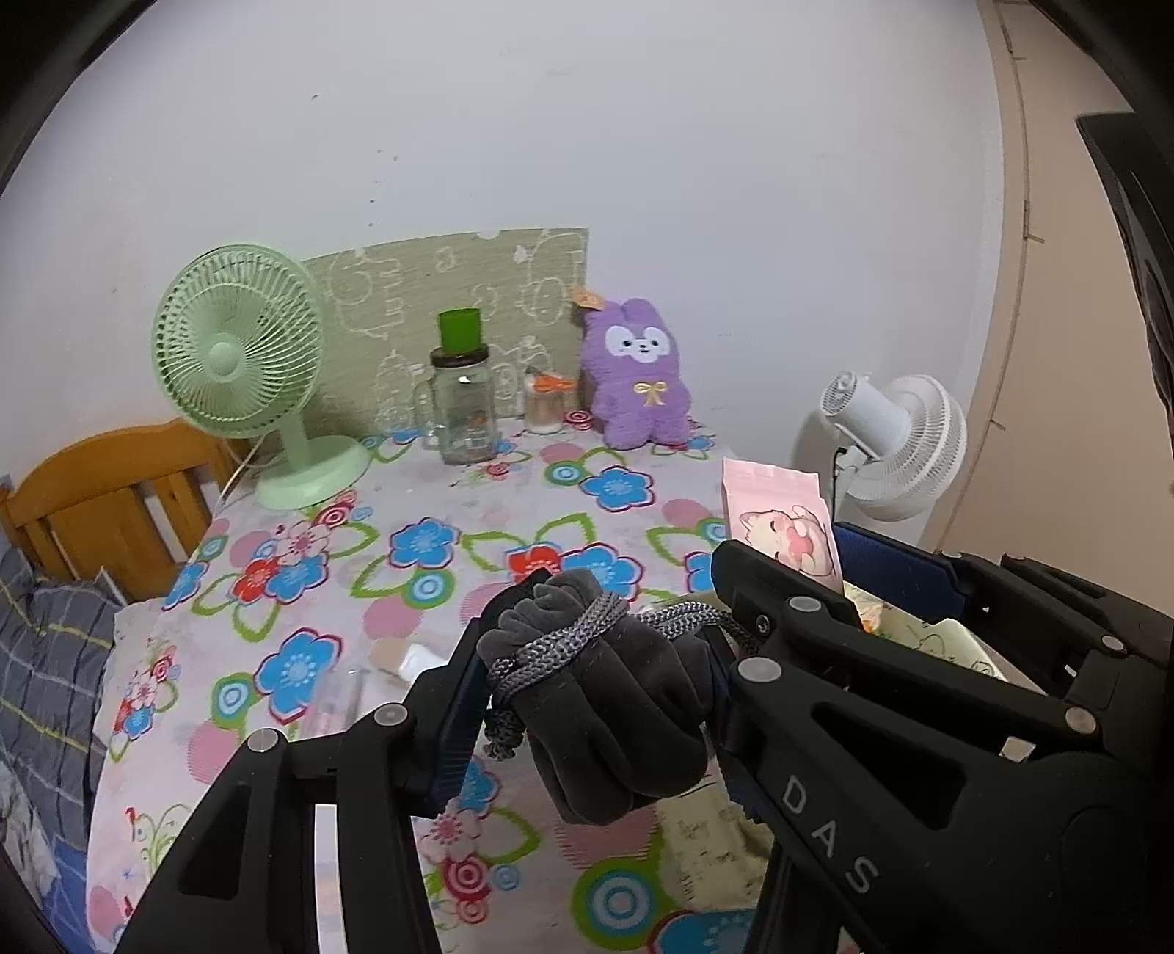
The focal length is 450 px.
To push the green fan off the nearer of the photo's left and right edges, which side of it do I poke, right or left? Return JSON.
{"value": "right"}
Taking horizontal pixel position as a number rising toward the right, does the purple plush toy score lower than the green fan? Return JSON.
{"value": "no"}
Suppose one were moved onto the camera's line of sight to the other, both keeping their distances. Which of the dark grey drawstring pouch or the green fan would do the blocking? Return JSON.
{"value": "the dark grey drawstring pouch"}
